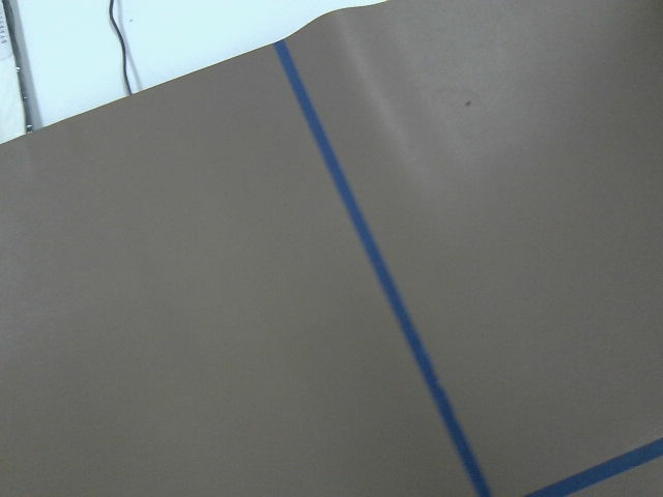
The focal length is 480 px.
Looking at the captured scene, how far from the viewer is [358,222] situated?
14.59 inches

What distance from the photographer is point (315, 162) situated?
1.258 ft

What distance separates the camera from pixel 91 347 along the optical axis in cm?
35.8

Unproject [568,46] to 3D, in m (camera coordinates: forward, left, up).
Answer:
(0.396, -0.194, 0.169)

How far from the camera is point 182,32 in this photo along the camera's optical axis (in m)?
0.538

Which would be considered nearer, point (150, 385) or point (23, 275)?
point (150, 385)

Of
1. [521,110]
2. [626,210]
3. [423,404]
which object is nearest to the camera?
[423,404]

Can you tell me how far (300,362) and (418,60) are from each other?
26.2 cm

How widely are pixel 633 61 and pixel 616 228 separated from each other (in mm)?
144

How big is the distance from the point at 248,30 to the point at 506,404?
1.499 feet

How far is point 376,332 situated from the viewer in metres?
0.351

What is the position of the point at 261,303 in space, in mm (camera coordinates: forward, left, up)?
(360, 53, -39)

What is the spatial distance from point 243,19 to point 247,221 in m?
0.288

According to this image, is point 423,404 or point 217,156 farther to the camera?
point 217,156

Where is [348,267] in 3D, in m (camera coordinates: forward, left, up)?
(0.363, -0.012, -0.012)

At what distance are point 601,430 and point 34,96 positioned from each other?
62.4 centimetres

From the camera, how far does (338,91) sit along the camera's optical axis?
39.6 centimetres

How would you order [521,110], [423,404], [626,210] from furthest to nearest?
1. [521,110]
2. [626,210]
3. [423,404]

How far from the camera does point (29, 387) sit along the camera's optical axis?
0.354m

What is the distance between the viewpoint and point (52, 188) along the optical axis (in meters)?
0.389

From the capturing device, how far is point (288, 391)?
34.5cm

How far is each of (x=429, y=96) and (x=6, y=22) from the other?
500mm
